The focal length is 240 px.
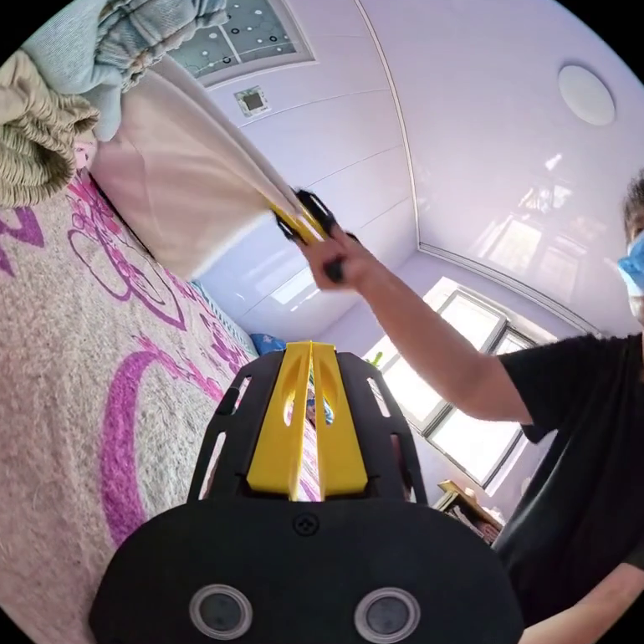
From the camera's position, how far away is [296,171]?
154.5 centimetres

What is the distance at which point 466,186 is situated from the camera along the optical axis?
1.788 m

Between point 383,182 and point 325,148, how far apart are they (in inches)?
30.07

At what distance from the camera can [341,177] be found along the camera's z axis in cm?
179.5

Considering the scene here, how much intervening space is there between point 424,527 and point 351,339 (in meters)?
2.291

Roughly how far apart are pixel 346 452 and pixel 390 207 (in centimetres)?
266.6

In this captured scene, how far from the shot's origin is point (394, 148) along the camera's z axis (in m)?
1.949

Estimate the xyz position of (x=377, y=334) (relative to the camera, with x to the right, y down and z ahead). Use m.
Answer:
(0.550, 0.123, 2.282)

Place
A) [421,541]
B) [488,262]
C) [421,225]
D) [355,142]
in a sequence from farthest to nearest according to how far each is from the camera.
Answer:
[421,225]
[488,262]
[355,142]
[421,541]

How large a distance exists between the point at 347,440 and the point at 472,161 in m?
2.480

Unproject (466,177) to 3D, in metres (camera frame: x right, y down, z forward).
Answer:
(1.339, -1.359, 1.729)

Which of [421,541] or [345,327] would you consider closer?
[421,541]

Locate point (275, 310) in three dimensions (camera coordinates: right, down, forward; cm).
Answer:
(-40.1, -10.1, 201.2)

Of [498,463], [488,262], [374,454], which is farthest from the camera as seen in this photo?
[488,262]

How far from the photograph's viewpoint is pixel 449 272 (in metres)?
2.539

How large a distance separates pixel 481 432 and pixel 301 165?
2.580m

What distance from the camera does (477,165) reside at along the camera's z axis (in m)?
1.548

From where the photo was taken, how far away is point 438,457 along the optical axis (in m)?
1.460

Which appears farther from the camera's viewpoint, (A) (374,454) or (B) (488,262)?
(B) (488,262)

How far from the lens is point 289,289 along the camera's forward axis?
2014 mm

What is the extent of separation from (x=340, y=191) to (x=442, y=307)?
1541 millimetres

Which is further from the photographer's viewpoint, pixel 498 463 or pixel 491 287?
pixel 491 287

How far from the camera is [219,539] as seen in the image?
0.119 ft
